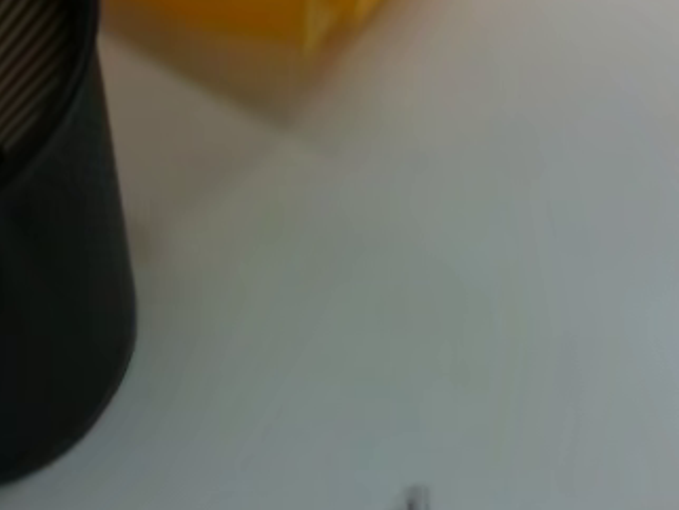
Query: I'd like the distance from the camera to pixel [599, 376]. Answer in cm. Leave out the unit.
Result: 27.3
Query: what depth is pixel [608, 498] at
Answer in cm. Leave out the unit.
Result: 26.0
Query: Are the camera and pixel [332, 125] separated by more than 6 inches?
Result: Yes
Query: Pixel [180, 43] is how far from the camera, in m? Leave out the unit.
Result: 0.310
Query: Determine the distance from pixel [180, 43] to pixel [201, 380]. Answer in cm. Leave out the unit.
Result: 8.9
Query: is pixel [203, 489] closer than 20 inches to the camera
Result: Yes
